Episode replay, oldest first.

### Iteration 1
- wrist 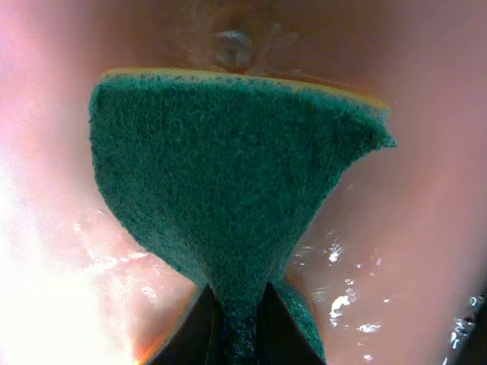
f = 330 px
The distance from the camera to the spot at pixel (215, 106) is 7.1 cm.
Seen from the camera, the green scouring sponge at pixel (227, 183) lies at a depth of 7.3 cm.
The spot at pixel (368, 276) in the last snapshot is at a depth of 10.7 cm.

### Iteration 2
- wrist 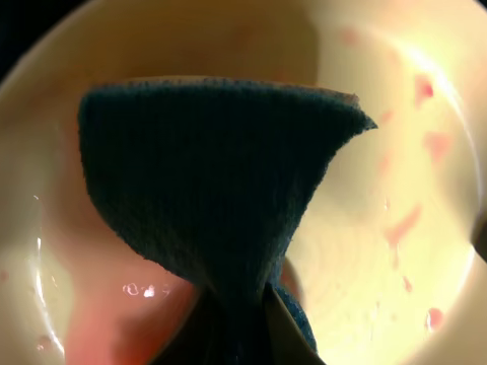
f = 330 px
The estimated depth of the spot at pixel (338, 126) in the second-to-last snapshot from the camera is 7.2 cm.

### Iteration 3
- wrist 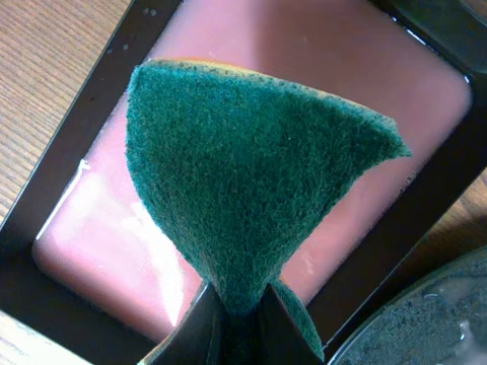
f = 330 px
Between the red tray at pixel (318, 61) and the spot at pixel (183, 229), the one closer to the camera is the spot at pixel (183, 229).

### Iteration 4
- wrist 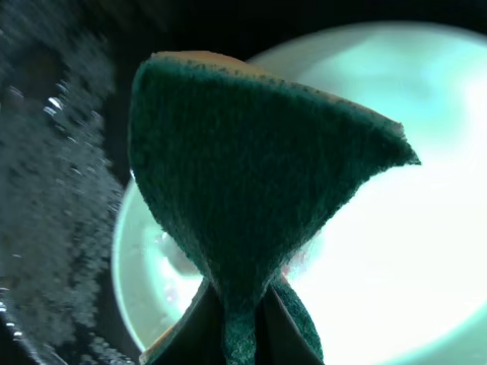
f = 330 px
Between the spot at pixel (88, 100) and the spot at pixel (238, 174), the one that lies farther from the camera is the spot at pixel (88, 100).
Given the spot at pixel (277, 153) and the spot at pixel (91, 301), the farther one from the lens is the spot at pixel (91, 301).
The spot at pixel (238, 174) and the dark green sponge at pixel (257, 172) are 0.4 cm apart.
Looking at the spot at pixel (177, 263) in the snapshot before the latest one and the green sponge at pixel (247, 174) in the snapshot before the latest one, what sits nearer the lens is the green sponge at pixel (247, 174) in the snapshot before the latest one.
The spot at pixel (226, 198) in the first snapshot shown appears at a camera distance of 7.4 cm.
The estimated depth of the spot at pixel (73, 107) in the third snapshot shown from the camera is 16.3 cm.
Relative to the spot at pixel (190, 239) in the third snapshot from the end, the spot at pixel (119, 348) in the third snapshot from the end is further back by 3.0 cm.
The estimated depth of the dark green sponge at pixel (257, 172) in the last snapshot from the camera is 7.1 cm.
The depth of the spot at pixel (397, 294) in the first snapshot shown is 10.9 cm.
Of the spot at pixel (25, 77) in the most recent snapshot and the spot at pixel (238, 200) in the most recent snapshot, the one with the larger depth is the spot at pixel (25, 77) in the most recent snapshot.
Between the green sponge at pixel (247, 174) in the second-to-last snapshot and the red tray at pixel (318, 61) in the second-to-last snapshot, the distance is 14.2 cm.
